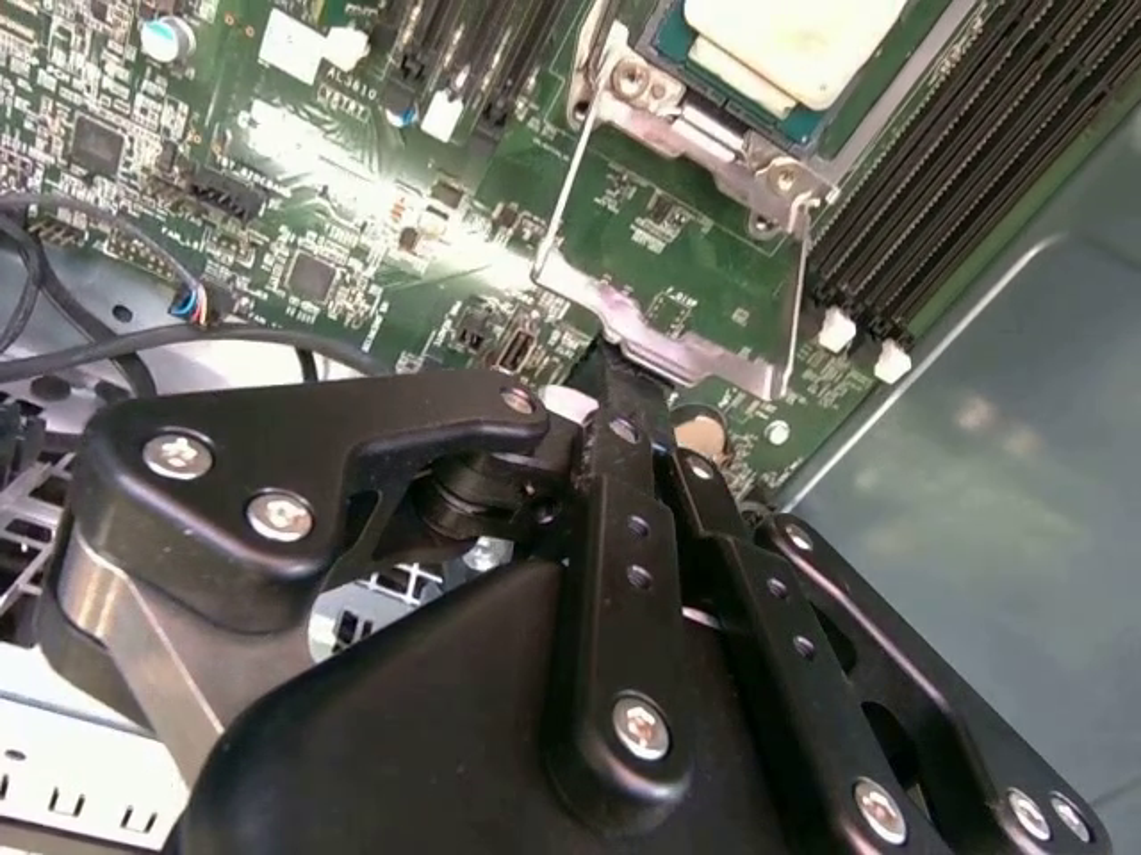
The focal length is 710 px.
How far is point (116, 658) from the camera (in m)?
0.071
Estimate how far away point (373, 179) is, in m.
0.181
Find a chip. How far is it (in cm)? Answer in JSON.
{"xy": [97, 146], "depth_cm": 17.5}
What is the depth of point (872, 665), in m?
0.100
